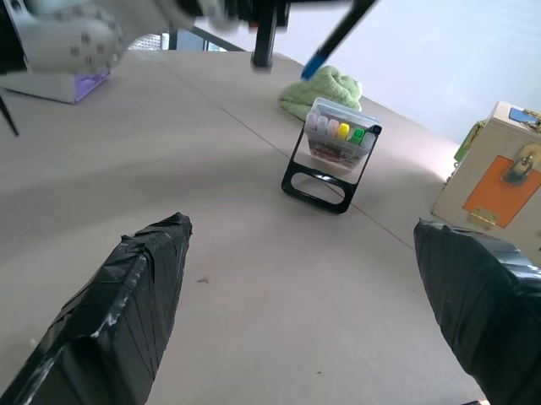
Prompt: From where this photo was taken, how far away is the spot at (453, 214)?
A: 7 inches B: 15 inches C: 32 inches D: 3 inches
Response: B: 15 inches

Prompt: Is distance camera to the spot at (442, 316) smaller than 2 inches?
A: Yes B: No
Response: B: No

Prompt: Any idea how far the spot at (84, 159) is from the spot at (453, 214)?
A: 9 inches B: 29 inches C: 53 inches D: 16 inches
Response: D: 16 inches

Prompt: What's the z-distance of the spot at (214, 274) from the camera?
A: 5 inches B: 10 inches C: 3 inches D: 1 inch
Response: B: 10 inches

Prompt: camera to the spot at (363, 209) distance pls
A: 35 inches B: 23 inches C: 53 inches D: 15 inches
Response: D: 15 inches

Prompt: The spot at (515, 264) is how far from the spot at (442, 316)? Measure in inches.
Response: 1 inch

